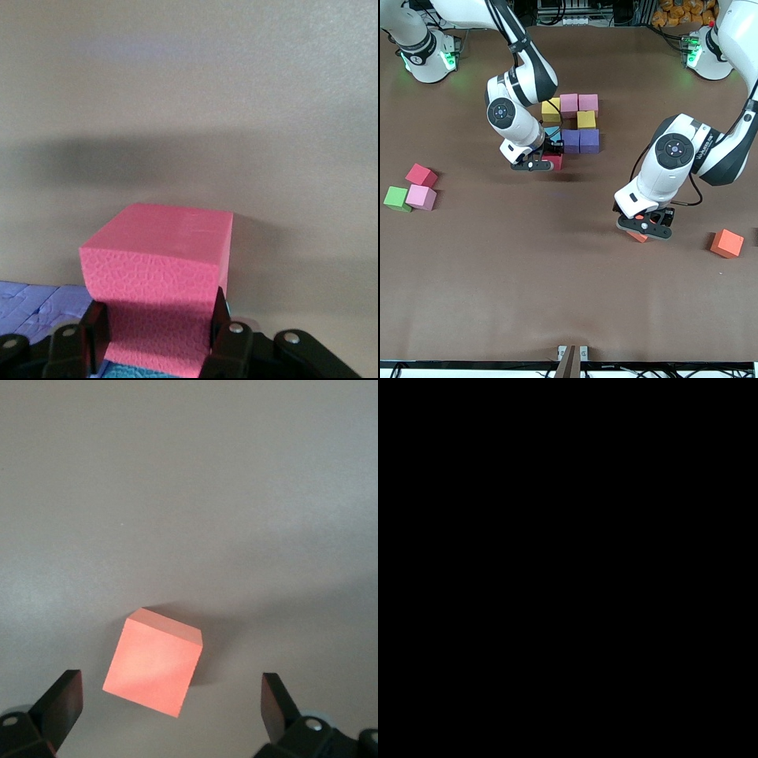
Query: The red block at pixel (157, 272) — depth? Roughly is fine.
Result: 12 cm
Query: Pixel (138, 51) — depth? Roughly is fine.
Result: 16 cm
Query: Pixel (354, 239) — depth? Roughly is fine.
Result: 16 cm
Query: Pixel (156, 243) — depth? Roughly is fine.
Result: 13 cm
